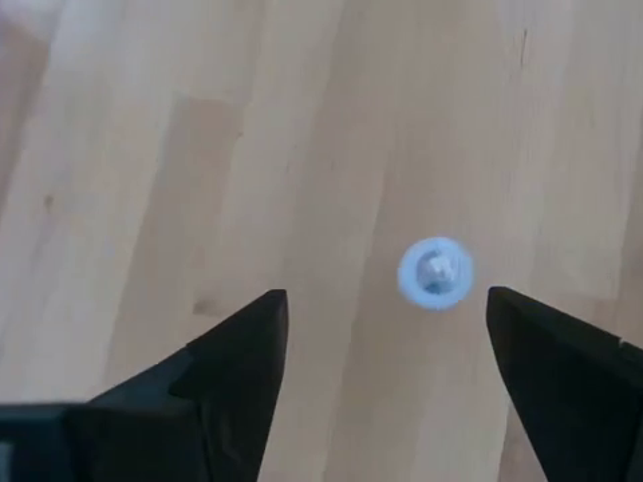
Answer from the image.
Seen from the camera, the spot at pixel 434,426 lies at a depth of 23.5 cm.
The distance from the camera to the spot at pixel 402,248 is 25.0 cm.
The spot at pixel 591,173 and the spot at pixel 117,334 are 29.6 cm apart.
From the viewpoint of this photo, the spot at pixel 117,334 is 26.8 cm away.
